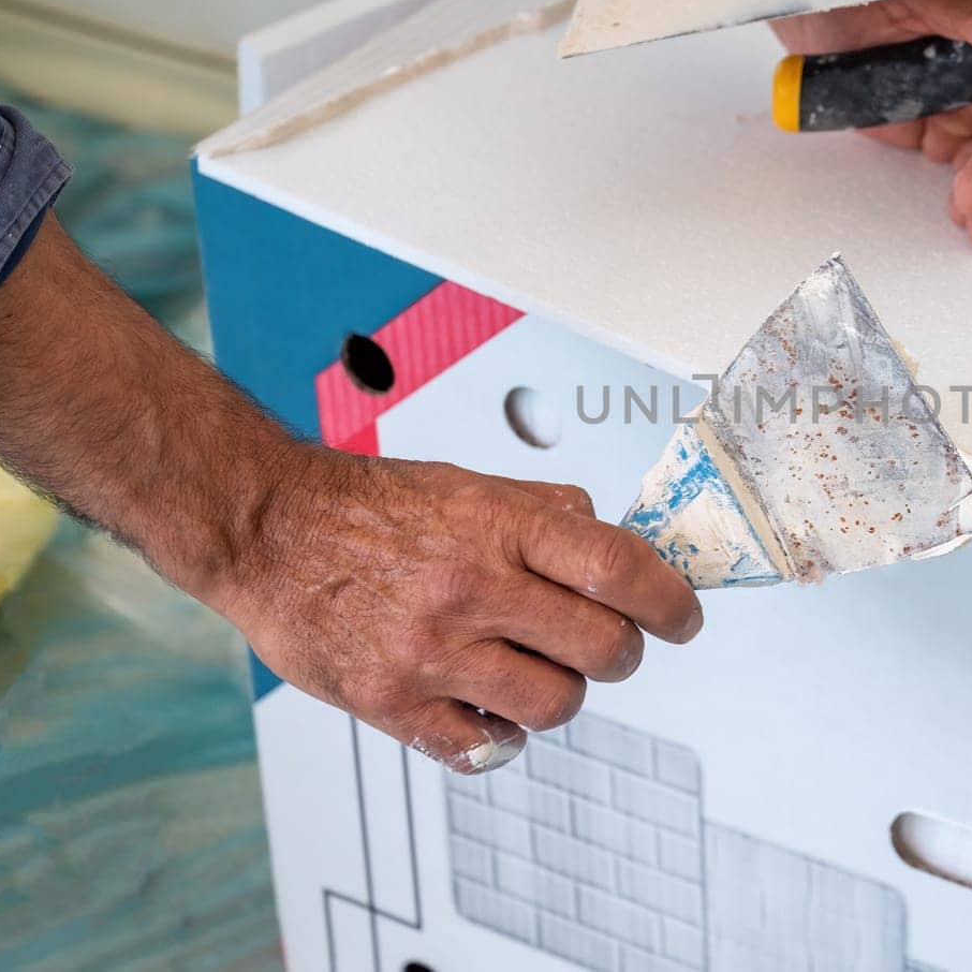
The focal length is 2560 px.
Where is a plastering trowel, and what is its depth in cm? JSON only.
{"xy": [808, 456], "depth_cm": 77.7}
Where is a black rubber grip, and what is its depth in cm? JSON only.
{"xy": [894, 83], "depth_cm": 92.9}
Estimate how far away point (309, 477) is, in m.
0.798
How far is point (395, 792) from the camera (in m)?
1.079
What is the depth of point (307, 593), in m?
0.791
